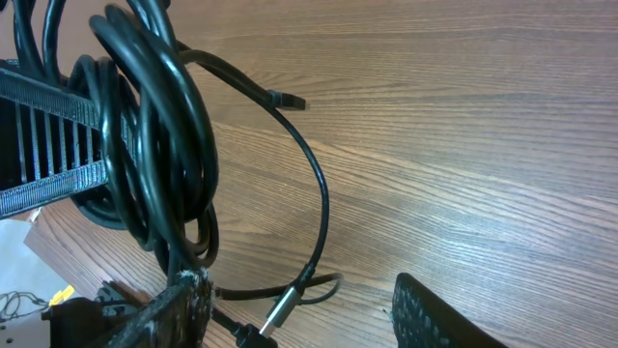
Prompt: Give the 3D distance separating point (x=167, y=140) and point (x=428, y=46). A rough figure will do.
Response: 477 millimetres or so.

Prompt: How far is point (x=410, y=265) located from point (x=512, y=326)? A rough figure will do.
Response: approx 117 millimetres

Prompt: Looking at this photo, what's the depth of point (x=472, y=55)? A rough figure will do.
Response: I'd say 446 millimetres.

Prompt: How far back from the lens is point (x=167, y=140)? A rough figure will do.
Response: It's about 111 millimetres away.

